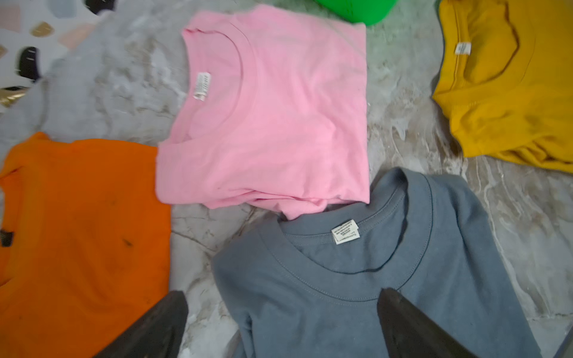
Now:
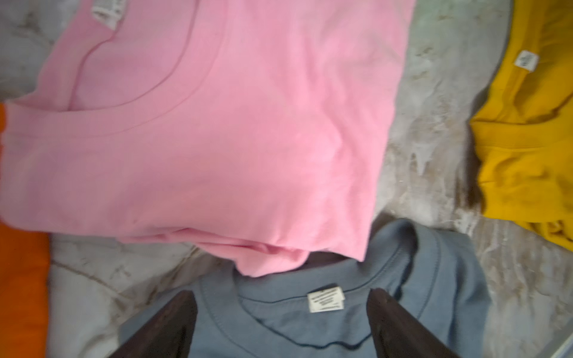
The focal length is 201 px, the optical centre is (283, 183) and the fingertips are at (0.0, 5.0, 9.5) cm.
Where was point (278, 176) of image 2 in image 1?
[298, 155]
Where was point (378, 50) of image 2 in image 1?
[346, 71]
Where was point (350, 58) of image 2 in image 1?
[329, 79]
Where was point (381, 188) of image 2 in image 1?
[373, 153]
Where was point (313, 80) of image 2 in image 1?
[309, 97]
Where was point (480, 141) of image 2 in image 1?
[443, 105]
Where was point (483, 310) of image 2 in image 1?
[485, 224]
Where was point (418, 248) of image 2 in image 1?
[408, 183]
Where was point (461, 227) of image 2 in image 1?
[453, 172]
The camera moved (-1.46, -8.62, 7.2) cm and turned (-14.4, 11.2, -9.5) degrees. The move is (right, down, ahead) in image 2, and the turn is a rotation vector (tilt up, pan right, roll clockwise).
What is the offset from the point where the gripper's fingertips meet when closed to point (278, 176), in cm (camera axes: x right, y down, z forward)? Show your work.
In image 1: (298, 155)
Lens distortion: small
Without the rotation = (298, 155) rotated by (14.4, -11.2, 9.5) degrees = (267, 100)
Shift in y = 100 − 176 = -76 px
Pixels from centre = 100 − 183 = -83 px
Depth = (focal length × move down − pixels from centre × move ahead) / shift = (201 × (-8.62) − (-83) × 7.2) / (-76) = (-1732.62 − (-597.6)) / (-76) = -1135.02 / (-76) = 14.9 cm
Right of the camera = (x − centre x) × depth / focal length = (278 − 283) × 14.9 / 201 = -0.4 cm
Down from the camera = (y − centre y) × depth / focal length = (176 − 183) × 14.9 / 201 = -0.5 cm
From the fingertips = (right, down, depth) − fingertips = (-0.4, -0.5, 14.9) − (0.0, 5.0, 9.5) = (-0.4, -5.5, 5.4) cm
If I closed now, would that point be between the fingertips? no
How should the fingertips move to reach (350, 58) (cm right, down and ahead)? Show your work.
In image 1: (329, 79)
Lens distortion: small, but non-square pixels can throw off triangulation
Estimated depth ≈ 15.0 cm
Right of the camera ≈ 5.1 cm
Down from the camera ≈ -8.8 cm
From the fingertips = (right, down, depth) − fingertips = (5.1, -8.8, 15.0) − (0.0, 5.0, 9.5) = (5.1, -13.8, 5.5) cm
If I closed now, would that point be between the fingertips? no
